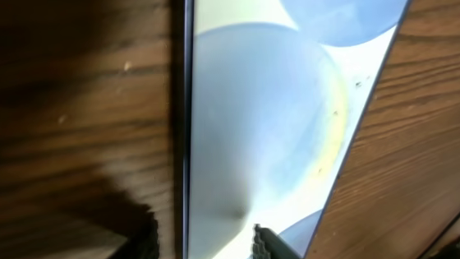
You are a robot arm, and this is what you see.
- the phone lateral position vs fingertips: 1 in right.
- sensor-to-phone distance: 3 in.
- Up/down (gripper camera) from the gripper's centerline to the phone: Up.
